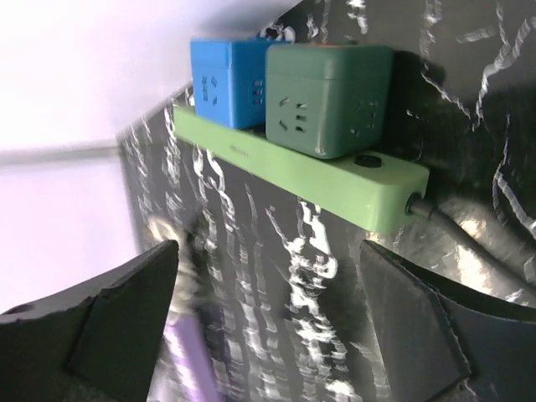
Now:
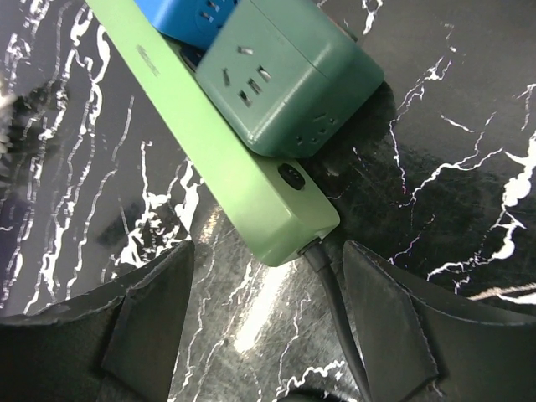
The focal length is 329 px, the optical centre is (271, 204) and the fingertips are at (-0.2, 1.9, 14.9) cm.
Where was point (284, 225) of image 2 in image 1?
[378, 196]
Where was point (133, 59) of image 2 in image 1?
[231, 156]
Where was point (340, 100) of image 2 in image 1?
[366, 87]
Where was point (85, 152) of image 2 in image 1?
[238, 243]
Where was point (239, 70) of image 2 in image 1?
[287, 116]
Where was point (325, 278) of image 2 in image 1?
[442, 221]
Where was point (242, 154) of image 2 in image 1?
[322, 166]
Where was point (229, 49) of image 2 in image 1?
[276, 108]
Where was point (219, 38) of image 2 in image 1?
[267, 106]
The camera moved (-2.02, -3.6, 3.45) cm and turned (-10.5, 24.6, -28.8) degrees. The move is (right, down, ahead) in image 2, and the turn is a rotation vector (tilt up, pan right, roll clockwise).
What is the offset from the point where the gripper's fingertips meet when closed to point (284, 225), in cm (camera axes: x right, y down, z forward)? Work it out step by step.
In image 1: (378, 196)
Lens distortion: small
Corrected for the turn = (378, 196) rotated by (10.5, -24.6, 28.8) degrees = (245, 155)
Parallax in y = 155 - 225 = -70 px
Pixels from centre = 155 - 204 = -49 px
Depth = (focal length * move down - pixels from centre * move ahead) / parallax = (329 * (-3.6) - (-49) * 3.45) / (-70) = (-1184.4 - (-169.05)) / (-70) = -1015.35 / (-70) = 14.5 cm
Right of the camera = (x - centre x) * depth / focal length = (284 - 271) * 14.5 / 329 = 0.6 cm
Down from the camera = (y - centre y) * depth / focal length = (225 - 204) * 14.5 / 329 = 0.9 cm
From the fingertips = (right, down, depth) - fingertips = (0.6, 0.9, 14.5) - (-0.2, 1.9, 14.9) = (0.8, -1.0, -0.4) cm
Between the fingers? maybe
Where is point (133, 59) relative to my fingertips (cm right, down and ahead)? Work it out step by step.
In image 1: (231, 156)
Lens distortion: small
Corrected for the turn = (231, 156) rotated by (10.5, -24.6, 28.8) degrees = (123, 26)
Parallax in y = 26 - 59 = -33 px
Pixels from centre = 26 - 204 = -178 px
Depth = (focal length * move down - pixels from centre * move ahead) / parallax = (329 * (-3.6) - (-178) * 3.45) / (-33) = (-1184.4 - (-614.1)) / (-33) = -570.3 / (-33) = 17.3 cm
Right of the camera = (x - centre x) * depth / focal length = (133 - 271) * 17.3 / 329 = -7.3 cm
Down from the camera = (y - centre y) * depth / focal length = (59 - 204) * 17.3 / 329 = -7.6 cm
From the fingertips = (right, down, depth) - fingertips = (-7.3, -7.6, 17.3) - (-0.2, 1.9, 14.9) = (-7.1, -9.5, 2.4) cm
Between the fingers? no
